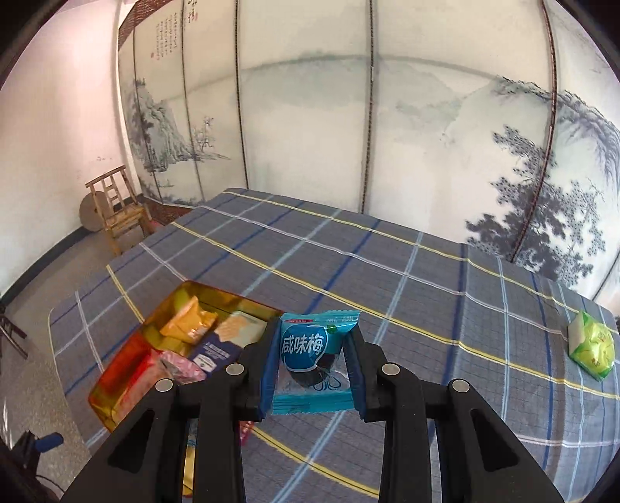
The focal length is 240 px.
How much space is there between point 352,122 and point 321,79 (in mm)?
170

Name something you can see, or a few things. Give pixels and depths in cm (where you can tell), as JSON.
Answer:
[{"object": "green snack pack", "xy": [593, 344]}, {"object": "blue plum-candy packet", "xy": [310, 348], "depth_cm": 10.2}, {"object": "painted folding screen", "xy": [349, 136], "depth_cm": 62.6}]

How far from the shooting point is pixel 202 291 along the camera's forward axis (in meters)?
0.317

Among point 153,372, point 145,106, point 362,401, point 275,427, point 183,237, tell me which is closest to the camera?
point 362,401

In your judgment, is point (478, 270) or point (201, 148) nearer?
point (478, 270)

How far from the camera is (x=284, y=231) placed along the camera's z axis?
1.703 ft

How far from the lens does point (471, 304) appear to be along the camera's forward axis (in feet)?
1.099

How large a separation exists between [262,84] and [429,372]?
2.987ft

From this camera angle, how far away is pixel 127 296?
1.154 feet

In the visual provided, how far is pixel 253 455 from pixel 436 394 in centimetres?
21.8

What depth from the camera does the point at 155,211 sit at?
1.686 m

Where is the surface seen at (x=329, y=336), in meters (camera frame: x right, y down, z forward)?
(0.009, 0.034, 0.106)

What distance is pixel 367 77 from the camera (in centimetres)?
49.3

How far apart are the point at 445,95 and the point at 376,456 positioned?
0.714 meters

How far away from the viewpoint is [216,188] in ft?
3.743

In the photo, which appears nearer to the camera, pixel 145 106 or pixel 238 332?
pixel 238 332

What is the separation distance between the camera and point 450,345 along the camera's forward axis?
0.918ft

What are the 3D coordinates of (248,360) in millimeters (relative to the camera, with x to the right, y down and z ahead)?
(-23, 37, 81)
